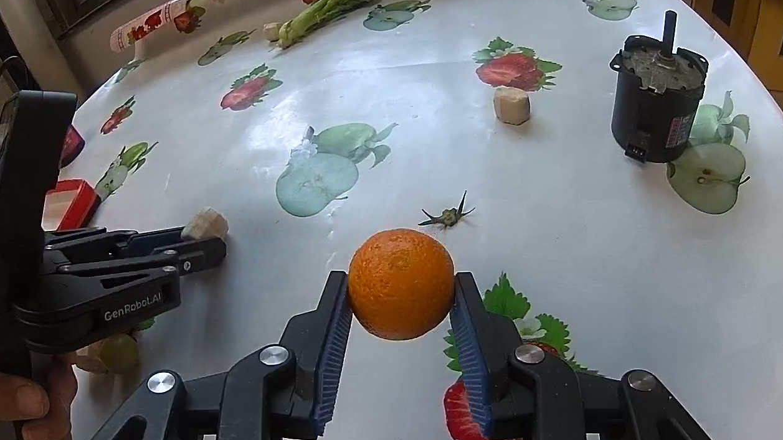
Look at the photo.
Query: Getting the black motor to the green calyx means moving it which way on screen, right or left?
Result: Left.
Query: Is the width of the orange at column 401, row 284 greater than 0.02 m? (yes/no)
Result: Yes.
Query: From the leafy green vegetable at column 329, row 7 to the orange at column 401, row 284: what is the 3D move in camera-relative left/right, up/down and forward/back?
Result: Right: 0.089 m, then down: 0.254 m, then back: 0.347 m.
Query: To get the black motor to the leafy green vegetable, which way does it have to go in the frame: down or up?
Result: Up.
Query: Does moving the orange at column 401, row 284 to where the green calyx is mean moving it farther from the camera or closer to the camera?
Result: Farther.
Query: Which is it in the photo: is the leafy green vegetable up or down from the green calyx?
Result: Up.
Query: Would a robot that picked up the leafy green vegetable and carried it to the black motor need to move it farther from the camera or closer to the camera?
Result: Closer.
